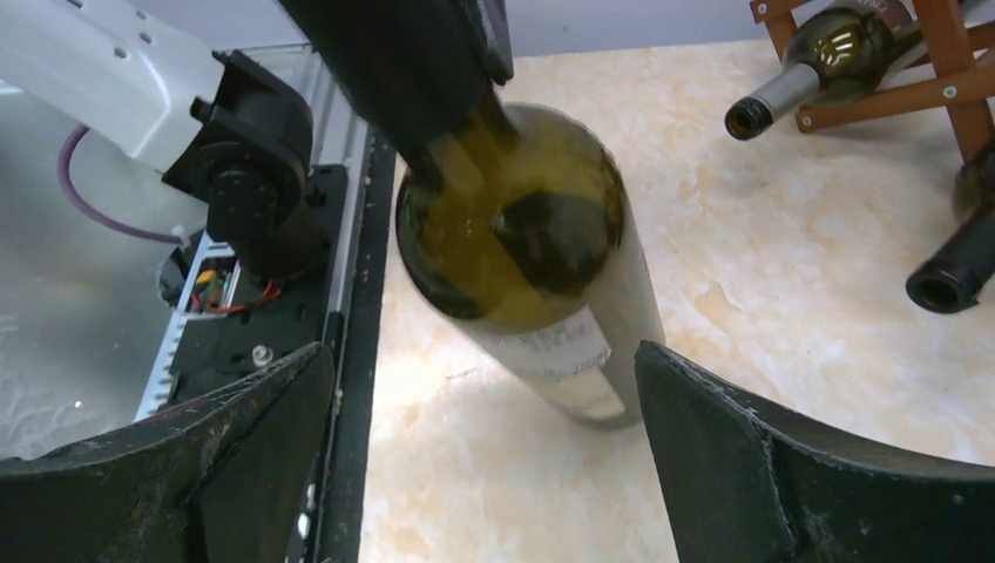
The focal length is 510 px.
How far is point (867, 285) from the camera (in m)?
0.36
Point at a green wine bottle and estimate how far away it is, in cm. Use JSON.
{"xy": [847, 46], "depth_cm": 36.7}
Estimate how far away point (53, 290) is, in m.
0.40
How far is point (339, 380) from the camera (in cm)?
35.1
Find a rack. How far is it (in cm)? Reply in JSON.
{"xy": [959, 90], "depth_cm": 34.7}
